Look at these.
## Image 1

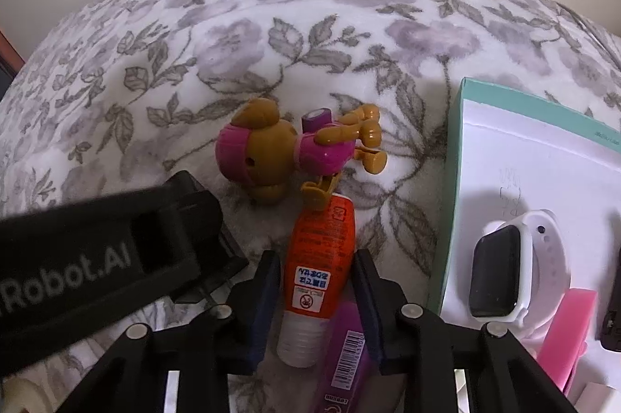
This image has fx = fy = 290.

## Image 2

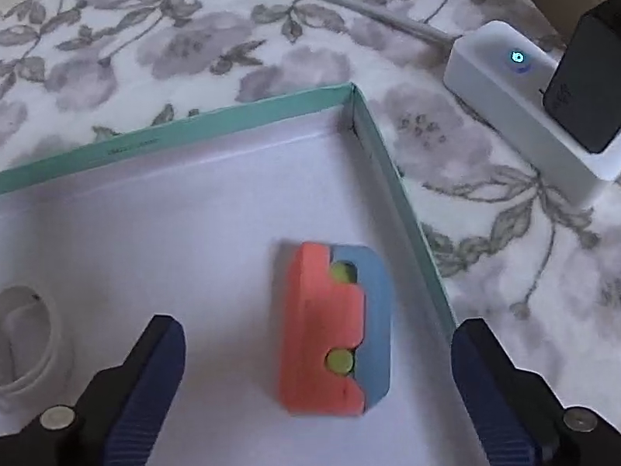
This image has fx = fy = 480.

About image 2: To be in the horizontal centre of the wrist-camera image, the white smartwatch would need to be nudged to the right.
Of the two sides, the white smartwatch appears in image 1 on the right.
